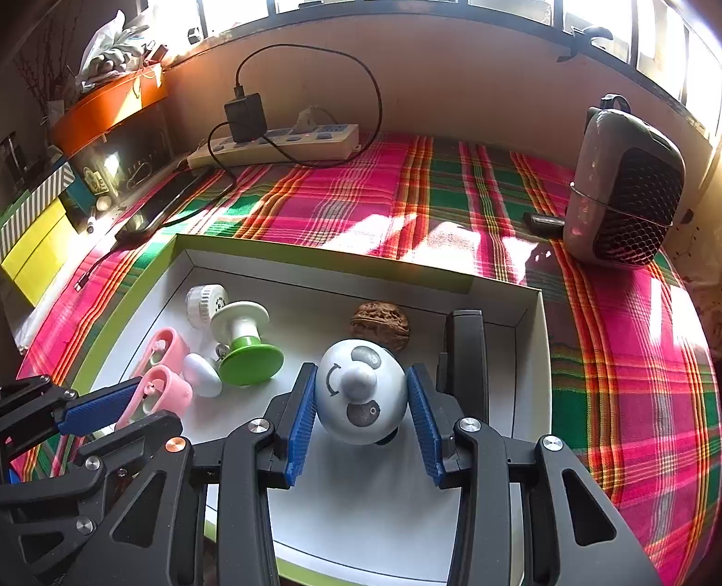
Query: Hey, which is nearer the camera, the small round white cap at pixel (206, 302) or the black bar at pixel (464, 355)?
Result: That would be the black bar.
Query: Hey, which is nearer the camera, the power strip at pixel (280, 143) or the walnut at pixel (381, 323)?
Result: That would be the walnut.
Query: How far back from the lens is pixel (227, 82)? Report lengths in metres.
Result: Looks like 0.35 metres.
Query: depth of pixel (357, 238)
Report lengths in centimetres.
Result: It's roughly 21 centimetres from the lens.
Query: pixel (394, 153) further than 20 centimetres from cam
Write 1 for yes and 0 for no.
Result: 1
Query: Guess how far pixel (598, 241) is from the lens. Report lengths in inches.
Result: 6 inches or so.
